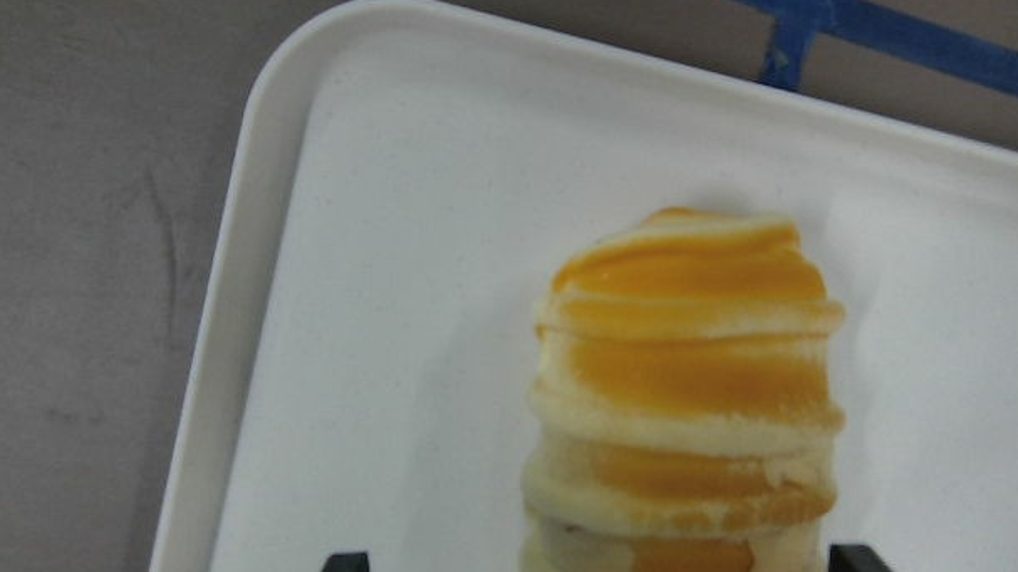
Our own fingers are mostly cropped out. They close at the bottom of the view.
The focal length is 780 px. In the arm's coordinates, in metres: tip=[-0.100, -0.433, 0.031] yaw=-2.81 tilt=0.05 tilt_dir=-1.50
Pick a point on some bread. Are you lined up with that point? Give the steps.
Bread: pixel (685, 457)
Spot straight below the gripper: (594, 570)
Gap right in the picture: about 0.017 m
Gap up in the picture: about 0.026 m
Picture right, in the arm's axes = (cos(yaw), sin(yaw)) = (cos(-2.81), sin(-2.81)) = (-0.946, -0.326)
Picture up, in the arm's axes = (-sin(yaw), cos(yaw)) = (0.326, -0.946)
Move = gap right * picture right + gap up * picture up = 0.017 * (-0.946, -0.326) + 0.026 * (0.326, -0.946) = (-0.008, -0.030) m
Goal = tip + move = (-0.100, -0.433) + (-0.008, -0.030) = (-0.108, -0.463) m
Distance to move = sqrt((-0.008)^2 + (-0.030)^2) = 0.031 m
Lined up (within 0.02 m)? 0.031 >= 0.02, so no
